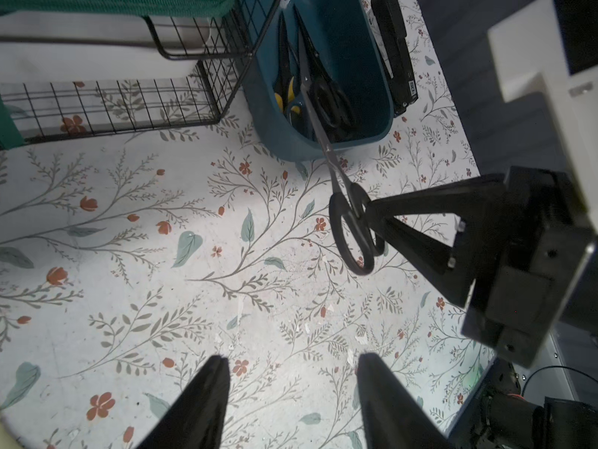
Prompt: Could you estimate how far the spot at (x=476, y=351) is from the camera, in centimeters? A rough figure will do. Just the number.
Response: 42

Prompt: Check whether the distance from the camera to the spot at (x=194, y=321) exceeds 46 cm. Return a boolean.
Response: False

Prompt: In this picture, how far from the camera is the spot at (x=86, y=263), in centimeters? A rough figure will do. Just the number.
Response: 19

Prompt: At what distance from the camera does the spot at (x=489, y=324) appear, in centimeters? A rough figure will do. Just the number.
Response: 12

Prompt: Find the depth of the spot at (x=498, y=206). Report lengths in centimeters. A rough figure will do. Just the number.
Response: 13

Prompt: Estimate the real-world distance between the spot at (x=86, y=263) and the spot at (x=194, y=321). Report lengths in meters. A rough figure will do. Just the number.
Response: 0.09

